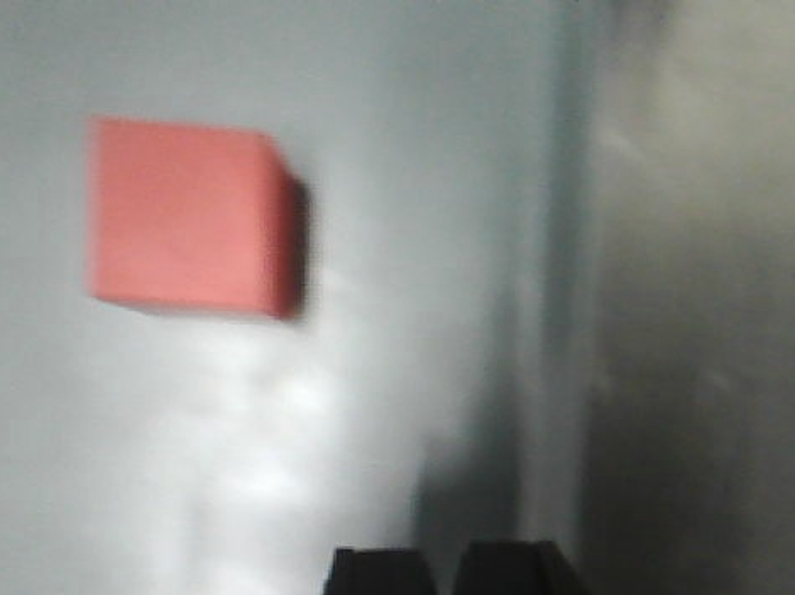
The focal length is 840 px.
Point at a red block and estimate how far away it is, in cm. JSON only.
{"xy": [197, 203], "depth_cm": 16.5}
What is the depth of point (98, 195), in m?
0.164
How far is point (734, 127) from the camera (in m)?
0.210
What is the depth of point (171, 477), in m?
0.198
